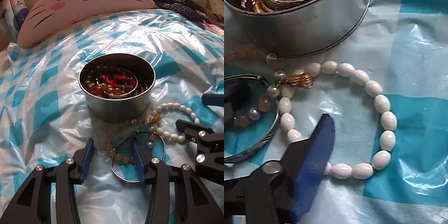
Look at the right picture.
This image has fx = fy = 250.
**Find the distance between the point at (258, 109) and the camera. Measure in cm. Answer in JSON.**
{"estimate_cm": 14.1}

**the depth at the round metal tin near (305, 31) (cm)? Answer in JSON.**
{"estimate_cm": 12.9}

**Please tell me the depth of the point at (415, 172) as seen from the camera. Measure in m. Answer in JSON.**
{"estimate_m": 0.109}

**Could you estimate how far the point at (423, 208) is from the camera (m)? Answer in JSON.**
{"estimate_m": 0.099}

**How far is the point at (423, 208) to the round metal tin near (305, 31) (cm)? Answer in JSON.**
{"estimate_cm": 10.5}

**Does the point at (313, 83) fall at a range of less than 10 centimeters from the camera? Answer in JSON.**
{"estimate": false}

